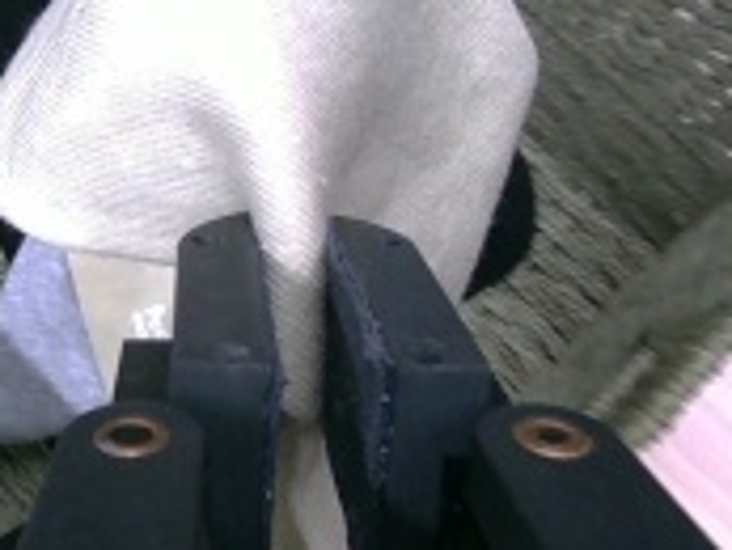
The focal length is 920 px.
1. At what distance from the camera does the spot at [696, 86] appear, in millimetres?
309
2. For the log: distance between the cream cloth near [285, 65] and the spot at [251, 471], in millimetres?
49
